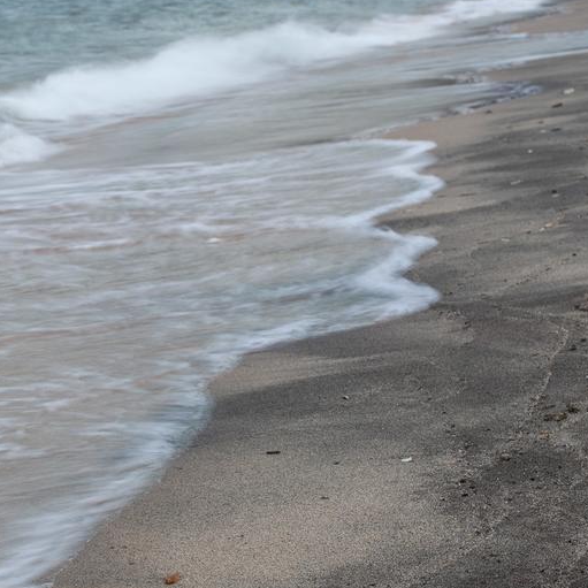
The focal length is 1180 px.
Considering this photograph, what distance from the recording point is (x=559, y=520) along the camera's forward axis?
278cm

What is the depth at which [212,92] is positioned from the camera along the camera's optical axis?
1618 centimetres

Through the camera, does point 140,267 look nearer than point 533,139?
Yes

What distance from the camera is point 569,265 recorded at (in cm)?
509

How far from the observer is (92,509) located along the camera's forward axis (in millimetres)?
3197

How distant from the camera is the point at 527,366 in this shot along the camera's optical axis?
3931 millimetres

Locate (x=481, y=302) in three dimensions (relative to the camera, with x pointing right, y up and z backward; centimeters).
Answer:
(76, -3, -478)

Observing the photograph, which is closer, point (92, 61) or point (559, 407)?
point (559, 407)

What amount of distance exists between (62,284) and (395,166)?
3452mm

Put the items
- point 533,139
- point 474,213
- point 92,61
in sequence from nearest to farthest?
point 474,213
point 533,139
point 92,61

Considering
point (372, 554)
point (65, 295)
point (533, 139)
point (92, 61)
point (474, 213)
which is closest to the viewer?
point (372, 554)

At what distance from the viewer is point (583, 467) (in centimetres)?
306

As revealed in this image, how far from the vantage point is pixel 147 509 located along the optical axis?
3.15m

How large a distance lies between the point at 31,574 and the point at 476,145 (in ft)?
22.1

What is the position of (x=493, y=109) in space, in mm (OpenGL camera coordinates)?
(1852, 1713, -11072)

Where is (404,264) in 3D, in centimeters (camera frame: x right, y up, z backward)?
(53, 14, -571)

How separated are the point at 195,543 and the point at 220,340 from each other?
1921mm

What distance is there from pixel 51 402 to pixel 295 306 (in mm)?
1448

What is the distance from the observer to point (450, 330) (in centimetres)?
447

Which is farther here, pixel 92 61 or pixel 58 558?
pixel 92 61

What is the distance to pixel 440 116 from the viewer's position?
35.9 feet

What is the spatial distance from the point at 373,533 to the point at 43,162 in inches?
318

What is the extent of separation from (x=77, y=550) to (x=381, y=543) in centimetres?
78
